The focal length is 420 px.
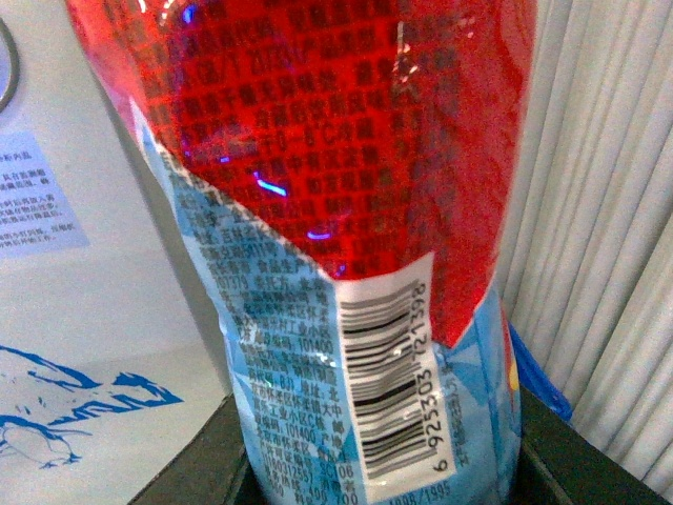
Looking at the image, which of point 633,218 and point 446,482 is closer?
point 446,482

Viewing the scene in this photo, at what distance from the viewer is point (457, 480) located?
0.207ft

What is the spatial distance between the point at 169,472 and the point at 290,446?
1.8 cm

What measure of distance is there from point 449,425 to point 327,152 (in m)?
0.044

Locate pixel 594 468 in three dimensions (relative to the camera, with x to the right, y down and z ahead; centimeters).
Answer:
(4.0, 3.3, 6.4)

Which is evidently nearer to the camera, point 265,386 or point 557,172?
point 265,386

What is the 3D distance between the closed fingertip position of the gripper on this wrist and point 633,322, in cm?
45.4

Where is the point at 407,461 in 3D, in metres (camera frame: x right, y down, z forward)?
(0.011, 0.030, 0.062)

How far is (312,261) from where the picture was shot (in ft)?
0.199

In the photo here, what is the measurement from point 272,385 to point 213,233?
0.082ft

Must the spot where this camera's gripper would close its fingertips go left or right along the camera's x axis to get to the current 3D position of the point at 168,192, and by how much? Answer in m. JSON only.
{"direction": "left", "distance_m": 0.034}

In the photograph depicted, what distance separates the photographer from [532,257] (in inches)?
25.30

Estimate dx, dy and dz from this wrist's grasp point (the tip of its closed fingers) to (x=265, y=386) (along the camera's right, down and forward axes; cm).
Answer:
(-1.9, -0.2, -3.5)

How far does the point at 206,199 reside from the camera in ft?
0.203

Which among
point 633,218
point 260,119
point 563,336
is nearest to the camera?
point 260,119

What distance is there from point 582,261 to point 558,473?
53.0 cm

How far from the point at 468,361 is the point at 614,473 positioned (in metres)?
0.028

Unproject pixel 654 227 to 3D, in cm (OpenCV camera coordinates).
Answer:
(30.8, -2.9, 40.3)

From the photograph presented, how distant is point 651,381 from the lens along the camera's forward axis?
42.0 cm

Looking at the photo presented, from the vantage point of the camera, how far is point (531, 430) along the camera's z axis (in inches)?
2.81

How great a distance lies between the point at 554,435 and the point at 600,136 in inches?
19.08

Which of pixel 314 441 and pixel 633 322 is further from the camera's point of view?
pixel 633 322

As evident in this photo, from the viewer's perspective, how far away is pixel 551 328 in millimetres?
617

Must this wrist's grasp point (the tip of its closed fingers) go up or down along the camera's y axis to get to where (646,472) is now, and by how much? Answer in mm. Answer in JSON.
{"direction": "down", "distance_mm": 217}

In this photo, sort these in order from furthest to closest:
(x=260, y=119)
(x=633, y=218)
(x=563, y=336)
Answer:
(x=563, y=336) → (x=633, y=218) → (x=260, y=119)

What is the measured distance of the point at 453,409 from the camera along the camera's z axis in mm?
63

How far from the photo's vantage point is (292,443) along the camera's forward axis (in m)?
0.064
